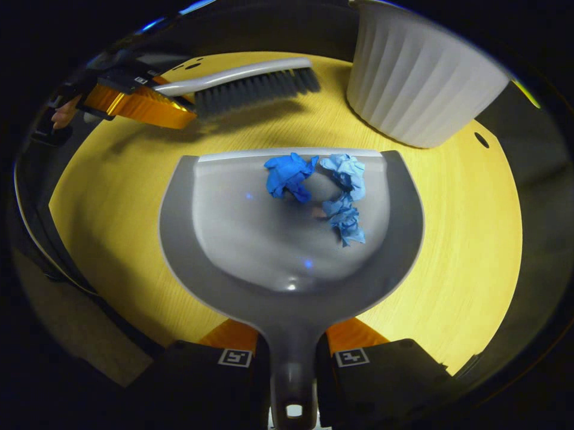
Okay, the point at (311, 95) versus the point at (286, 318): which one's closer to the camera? the point at (286, 318)
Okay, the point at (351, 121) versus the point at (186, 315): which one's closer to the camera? the point at (186, 315)
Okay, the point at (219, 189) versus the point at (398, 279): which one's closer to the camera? the point at (398, 279)
